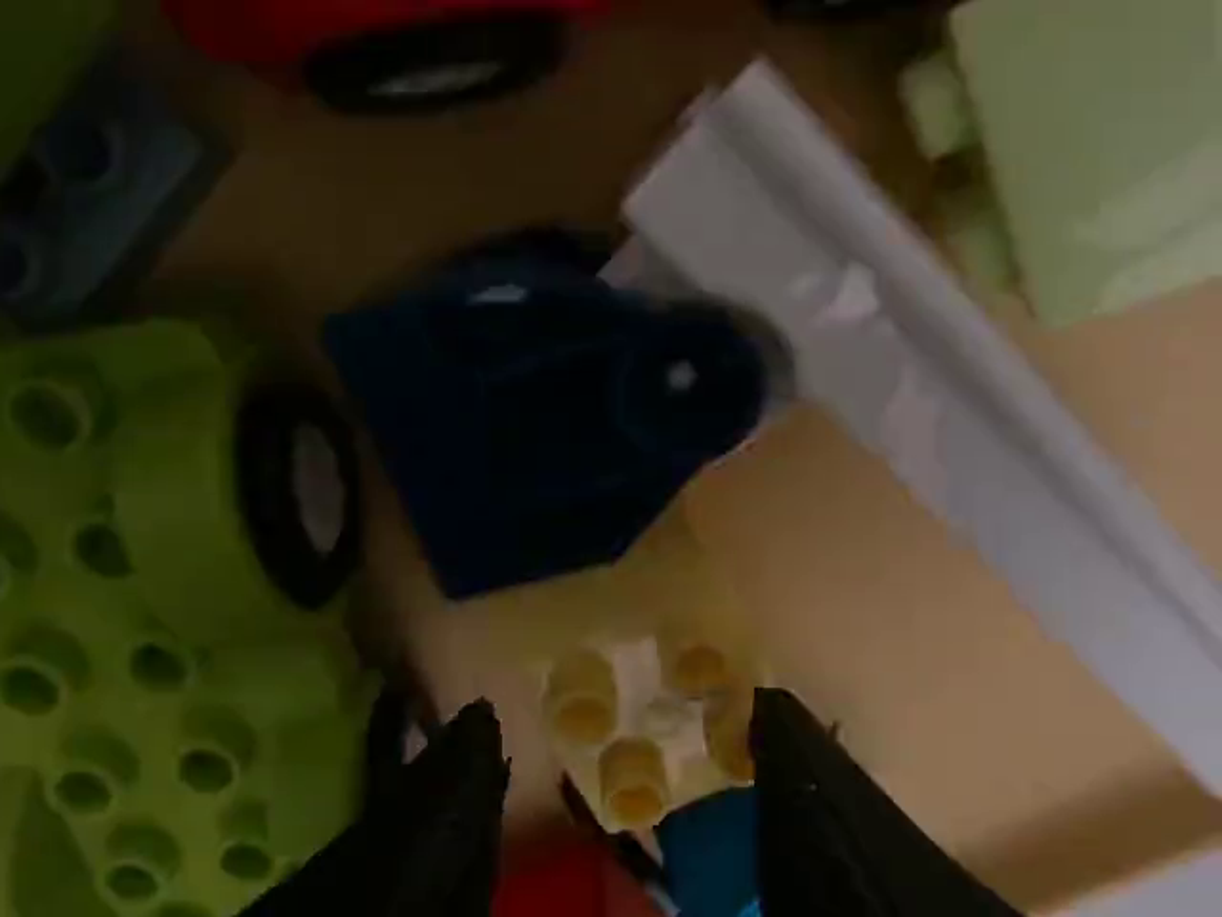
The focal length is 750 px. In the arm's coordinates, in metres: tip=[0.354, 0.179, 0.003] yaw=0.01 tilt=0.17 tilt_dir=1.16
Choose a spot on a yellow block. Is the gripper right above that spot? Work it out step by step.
Yellow block: pixel (669, 723)
Where the gripper would land: (628, 712)
Gap right in the image ~ 0.005 m
Gap up in the image ~ -0.002 m
Image right, in the arm's axes = (cos(yaw), sin(yaw)) = (cos(0.01), sin(0.01)) = (1.000, 0.010)
Image up, in the arm's axes = (-sin(yaw), cos(yaw)) = (-0.010, 1.000)
Move = gap right * image right + gap up * image up = 0.005 * (1.000, 0.010) + (-0.002) * (-0.010, 1.000) = (0.005, -0.002) m
Goal = tip + move = (0.354, 0.179) + (0.005, -0.002) = (0.359, 0.177) m
Distance to move = sqrt(0.005**2 + (-0.002)**2) = 0.005 m
Lined up (within 0.02 m)? 0.005 < 0.02, so yes
